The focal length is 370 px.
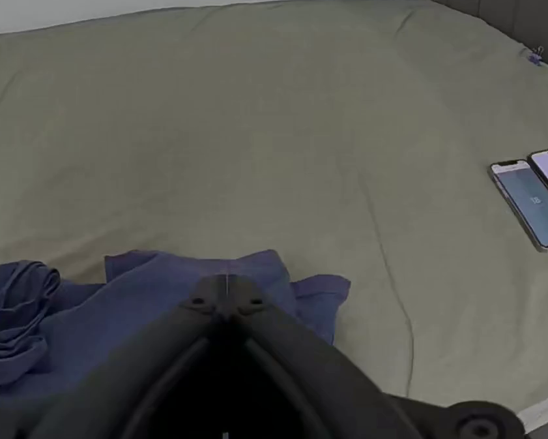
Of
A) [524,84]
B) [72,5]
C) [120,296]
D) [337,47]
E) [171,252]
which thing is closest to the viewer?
[120,296]

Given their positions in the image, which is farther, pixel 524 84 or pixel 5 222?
pixel 524 84

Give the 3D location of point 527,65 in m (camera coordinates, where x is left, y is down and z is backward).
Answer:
(-0.512, -0.260, -0.584)

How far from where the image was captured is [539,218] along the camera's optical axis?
378 millimetres

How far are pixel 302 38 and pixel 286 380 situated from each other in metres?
0.802

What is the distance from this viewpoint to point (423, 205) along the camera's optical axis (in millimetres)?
407

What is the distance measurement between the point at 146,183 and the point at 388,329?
1.014 ft

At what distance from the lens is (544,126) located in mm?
481

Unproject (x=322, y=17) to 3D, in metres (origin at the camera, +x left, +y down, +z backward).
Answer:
(-0.138, -0.518, -0.864)

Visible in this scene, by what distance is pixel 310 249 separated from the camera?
14.53 inches

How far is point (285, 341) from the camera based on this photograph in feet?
0.270

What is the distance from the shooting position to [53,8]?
0.977m

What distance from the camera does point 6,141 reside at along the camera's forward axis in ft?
1.568

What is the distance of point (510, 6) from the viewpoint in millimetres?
656

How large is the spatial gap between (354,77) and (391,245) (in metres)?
0.359

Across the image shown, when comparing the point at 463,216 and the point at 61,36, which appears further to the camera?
the point at 61,36

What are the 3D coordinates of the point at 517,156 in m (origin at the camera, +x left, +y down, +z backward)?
(-0.342, -0.065, -0.450)

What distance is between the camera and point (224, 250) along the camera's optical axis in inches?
14.44

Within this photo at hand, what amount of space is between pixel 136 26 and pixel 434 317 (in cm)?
98.3

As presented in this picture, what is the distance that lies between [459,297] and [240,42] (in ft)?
2.211

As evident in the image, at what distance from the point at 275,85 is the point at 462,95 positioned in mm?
320

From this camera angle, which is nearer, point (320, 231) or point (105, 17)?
point (320, 231)

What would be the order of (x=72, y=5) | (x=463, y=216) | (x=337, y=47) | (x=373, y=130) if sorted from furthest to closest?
(x=72, y=5) > (x=337, y=47) > (x=373, y=130) > (x=463, y=216)
